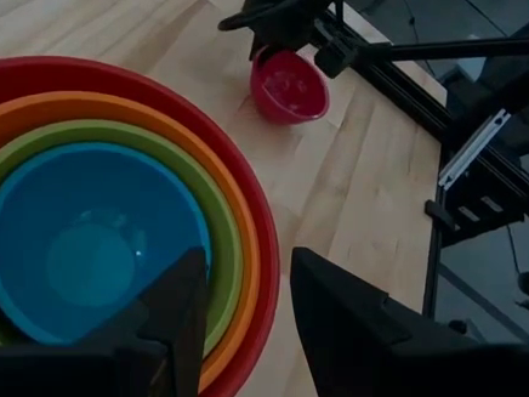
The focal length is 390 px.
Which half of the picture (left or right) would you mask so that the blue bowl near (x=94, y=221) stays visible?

right

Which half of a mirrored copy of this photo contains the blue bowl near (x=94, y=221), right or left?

right

